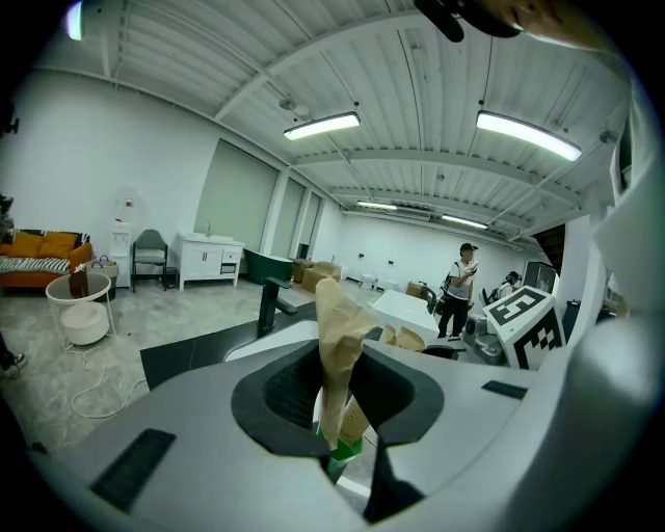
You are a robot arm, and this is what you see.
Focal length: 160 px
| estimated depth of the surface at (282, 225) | 4.1 m |
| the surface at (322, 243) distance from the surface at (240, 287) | 3.1 m |
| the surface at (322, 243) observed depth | 5.2 m |
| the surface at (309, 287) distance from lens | 3.7 m |
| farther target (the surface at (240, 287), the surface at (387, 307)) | the surface at (240, 287) |
